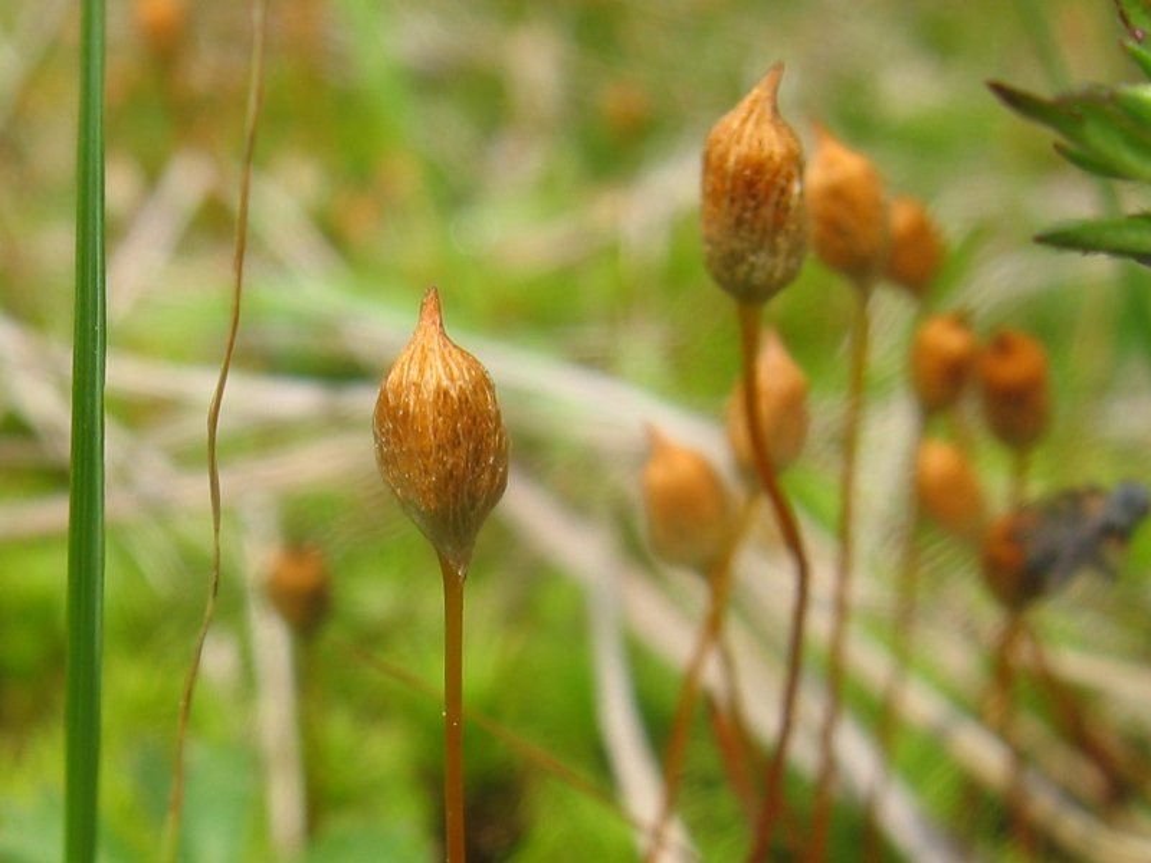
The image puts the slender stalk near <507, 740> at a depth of 2.4 inches.
